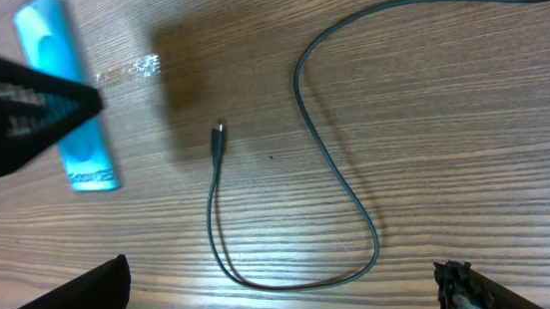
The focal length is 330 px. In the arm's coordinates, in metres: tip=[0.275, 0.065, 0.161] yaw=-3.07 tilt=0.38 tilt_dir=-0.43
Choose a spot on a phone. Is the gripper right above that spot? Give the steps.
Phone: at (41, 19)
Where the gripper would land: (359, 151)
Offset right in the image ≈ -0.216 m
Offset up in the image ≈ 0.096 m
Image right, in the arm's axes = (cos(yaw), sin(yaw)) = (cos(-3.07), sin(-3.07)) = (-0.997, -0.072)
Image up, in the arm's axes = (-sin(yaw), cos(yaw)) = (0.072, -0.997)
Move = offset right · image right + offset up · image up = -0.216 · (-0.997, -0.072) + 0.096 · (0.072, -0.997) = (0.222, -0.080) m
Goal = tip + move = (0.275, 0.065) + (0.222, -0.080) = (0.497, -0.015) m
Distance to move = √(0.222² + (-0.080)²) = 0.236 m
Lined up (within 0.02 m)? 0.236 ≥ 0.02, so no
